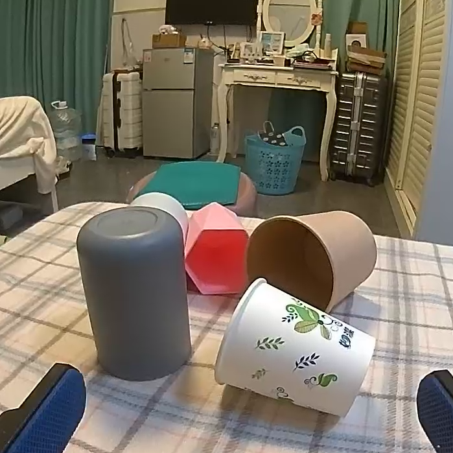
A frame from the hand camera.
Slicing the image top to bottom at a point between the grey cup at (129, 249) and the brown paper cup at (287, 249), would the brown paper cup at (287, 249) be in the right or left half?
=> right
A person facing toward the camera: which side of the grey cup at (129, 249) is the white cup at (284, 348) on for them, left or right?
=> left
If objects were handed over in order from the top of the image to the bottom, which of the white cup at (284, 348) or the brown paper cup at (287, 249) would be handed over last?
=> the white cup
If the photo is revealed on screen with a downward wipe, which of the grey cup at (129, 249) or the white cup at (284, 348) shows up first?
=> the grey cup
